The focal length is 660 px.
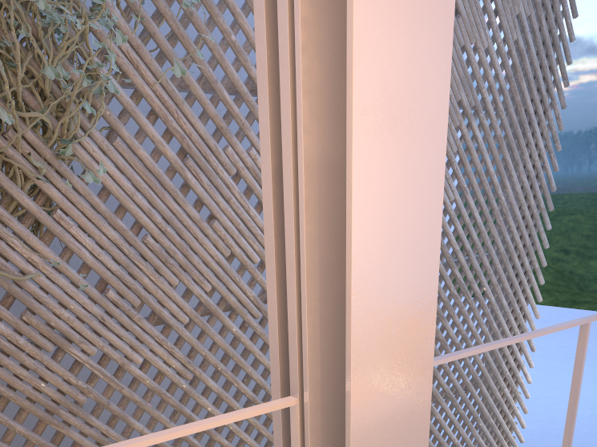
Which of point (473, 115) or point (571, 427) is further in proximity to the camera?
point (473, 115)

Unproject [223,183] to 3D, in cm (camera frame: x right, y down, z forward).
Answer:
(-28, -14, 270)

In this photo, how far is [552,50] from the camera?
440 centimetres

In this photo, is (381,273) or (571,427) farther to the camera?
(571,427)

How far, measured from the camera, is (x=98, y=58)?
94.5 inches

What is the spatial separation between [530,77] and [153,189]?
2.58m

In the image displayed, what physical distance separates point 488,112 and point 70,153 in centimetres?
247

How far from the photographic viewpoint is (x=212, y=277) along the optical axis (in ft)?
8.62

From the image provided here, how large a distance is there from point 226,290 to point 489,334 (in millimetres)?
2134

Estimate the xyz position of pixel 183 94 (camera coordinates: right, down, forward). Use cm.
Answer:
(-62, -64, 409)

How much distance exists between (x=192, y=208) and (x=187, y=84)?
39 centimetres

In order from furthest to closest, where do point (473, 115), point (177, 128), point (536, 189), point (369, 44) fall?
point (536, 189) → point (473, 115) → point (177, 128) → point (369, 44)

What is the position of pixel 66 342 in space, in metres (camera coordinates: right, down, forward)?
(-0.76, 0.36, 2.18)

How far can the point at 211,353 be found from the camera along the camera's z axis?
106 inches

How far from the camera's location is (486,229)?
4183 millimetres

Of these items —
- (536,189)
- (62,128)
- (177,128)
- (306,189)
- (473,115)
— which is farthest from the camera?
(536,189)

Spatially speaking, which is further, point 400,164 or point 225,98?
point 225,98

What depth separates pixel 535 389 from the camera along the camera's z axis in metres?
7.23

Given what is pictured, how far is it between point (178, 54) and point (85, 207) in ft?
6.46

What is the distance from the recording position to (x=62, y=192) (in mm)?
2226

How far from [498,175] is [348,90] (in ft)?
11.9

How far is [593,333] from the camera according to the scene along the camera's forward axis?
994 centimetres

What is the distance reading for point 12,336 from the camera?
6.73 feet
